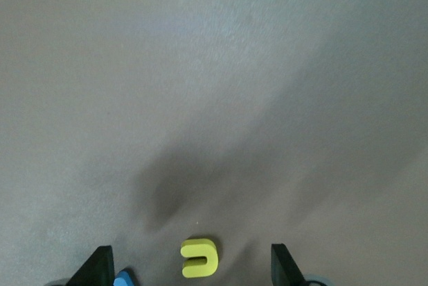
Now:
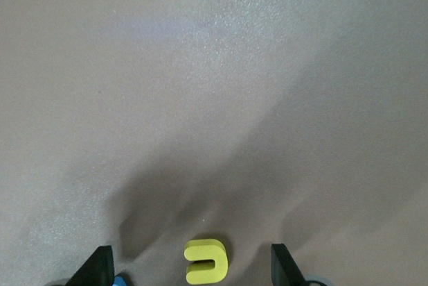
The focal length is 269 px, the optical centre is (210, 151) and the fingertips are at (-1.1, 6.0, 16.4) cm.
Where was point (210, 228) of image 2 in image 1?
[203, 229]
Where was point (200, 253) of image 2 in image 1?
[194, 250]
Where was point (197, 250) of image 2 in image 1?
[191, 249]
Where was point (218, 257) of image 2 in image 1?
[209, 254]
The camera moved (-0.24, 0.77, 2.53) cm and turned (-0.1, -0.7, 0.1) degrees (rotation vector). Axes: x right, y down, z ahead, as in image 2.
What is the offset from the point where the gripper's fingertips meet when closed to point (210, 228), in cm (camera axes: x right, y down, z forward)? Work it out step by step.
Same point in image 1: (203, 229)
Lens distortion: small
Without the rotation = (203, 229) rotated by (0.1, 0.7, -0.1) degrees = (206, 228)
Shift in x = 206 - 210 = -4 px, too small to triangulate
Estimated depth ≈ 15.5 cm
Right of the camera = (x - centre x) × depth / focal length = (210 - 210) × 15.5 / 269 = 0.0 cm
Down from the camera = (y - centre y) × depth / focal length = (228 - 151) × 15.5 / 269 = 4.4 cm
From the fingertips = (right, down, depth) - fingertips = (0.0, 4.4, 15.5) - (-1.1, 6.0, 16.4) = (1.1, -1.6, -0.9) cm
Is that point where the fingertips would close? maybe
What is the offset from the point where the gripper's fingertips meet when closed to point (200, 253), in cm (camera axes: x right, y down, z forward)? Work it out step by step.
Same point in image 1: (194, 250)
Lens distortion: small
Without the rotation = (194, 250) rotated by (0.1, 0.7, -0.1) degrees = (197, 249)
Shift in y = 249 - 253 = -4 px, too small to triangulate
Estimated depth ≈ 15.0 cm
Right of the camera = (x - centre x) × depth / focal length = (200 - 210) × 15.0 / 269 = -0.6 cm
Down from the camera = (y - centre y) × depth / focal length = (253 - 151) × 15.0 / 269 = 5.7 cm
From the fingertips = (right, down, depth) - fingertips = (-0.6, 5.7, 15.0) - (-1.1, 6.0, 16.4) = (0.5, -0.3, -1.4) cm
Is that point where the fingertips would close? yes
